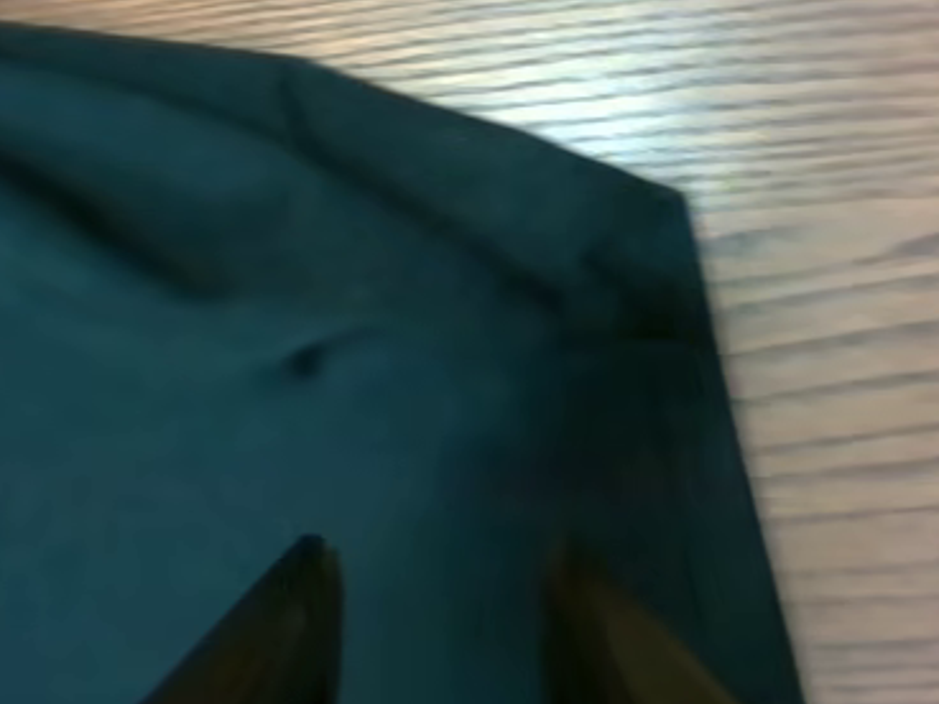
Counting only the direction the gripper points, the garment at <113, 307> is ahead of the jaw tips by 4.9 inches.
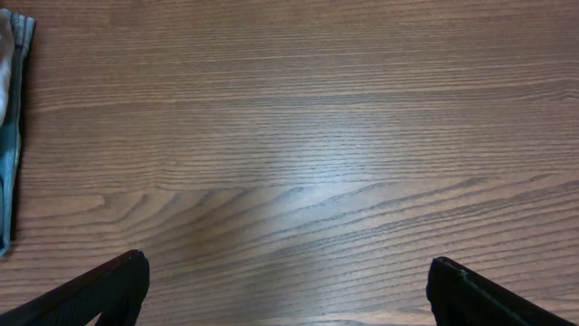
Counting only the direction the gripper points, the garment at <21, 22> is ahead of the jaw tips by 9.6 inches.
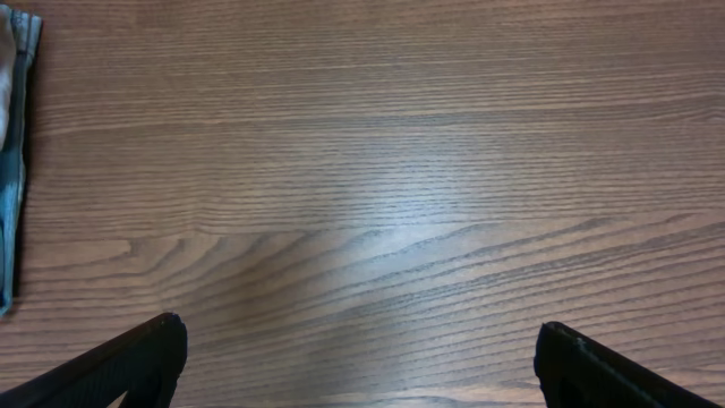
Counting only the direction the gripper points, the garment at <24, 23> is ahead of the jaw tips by 9.5 inches.
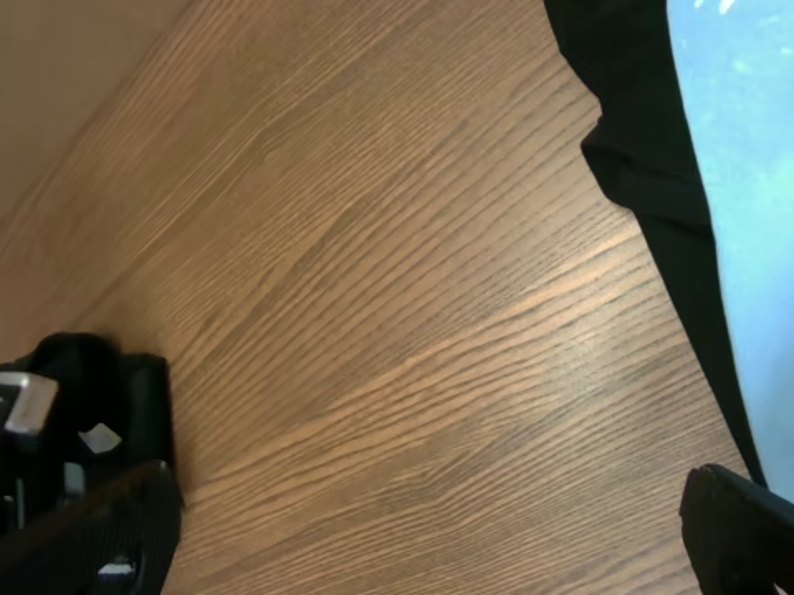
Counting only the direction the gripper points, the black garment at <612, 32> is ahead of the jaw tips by 10.5 inches.
